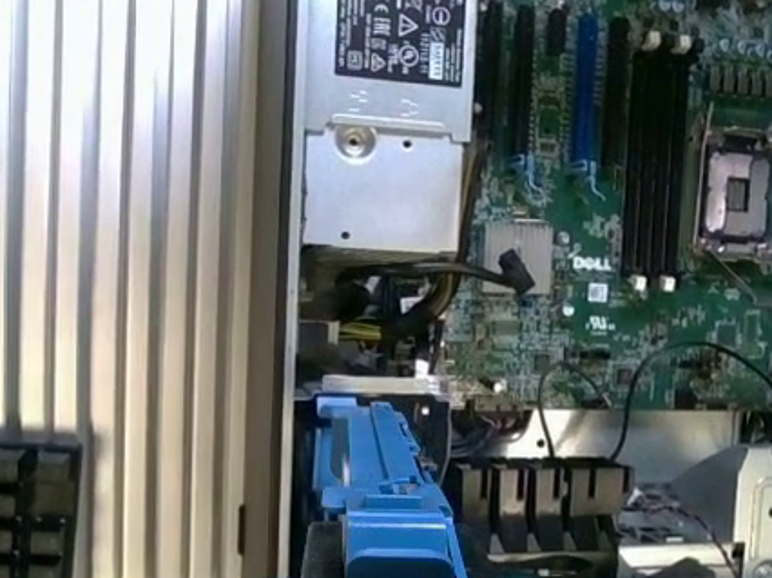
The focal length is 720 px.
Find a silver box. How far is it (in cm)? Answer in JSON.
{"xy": [386, 140], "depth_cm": 27.9}
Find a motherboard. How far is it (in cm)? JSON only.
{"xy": [665, 82], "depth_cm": 45.3}
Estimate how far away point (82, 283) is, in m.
0.426
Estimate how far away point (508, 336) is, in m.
0.452
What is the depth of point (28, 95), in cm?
41.3
